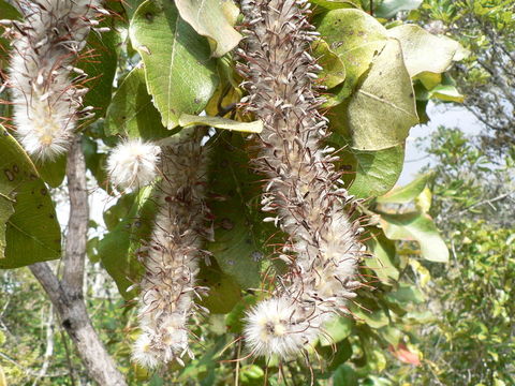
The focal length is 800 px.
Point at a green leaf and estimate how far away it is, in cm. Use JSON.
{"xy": [237, 212], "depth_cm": 52.0}
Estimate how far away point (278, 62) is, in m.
0.452
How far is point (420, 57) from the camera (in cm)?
52.9
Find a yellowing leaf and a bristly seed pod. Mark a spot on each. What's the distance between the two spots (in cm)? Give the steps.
Yellowing leaf: at (380, 104), depth ≈ 48.5 cm
Bristly seed pod: at (173, 255), depth ≈ 46.5 cm
Offset across the image ≈ 15.3 cm
Depth offset = 48.5 − 46.5 = 2.0 cm
Straight-line distance = √(offset across the image² + depth offset²) = √(15.3² + 2.0²) = 15.4 cm
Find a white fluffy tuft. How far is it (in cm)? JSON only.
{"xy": [277, 328], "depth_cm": 39.5}
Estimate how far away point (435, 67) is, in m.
0.527
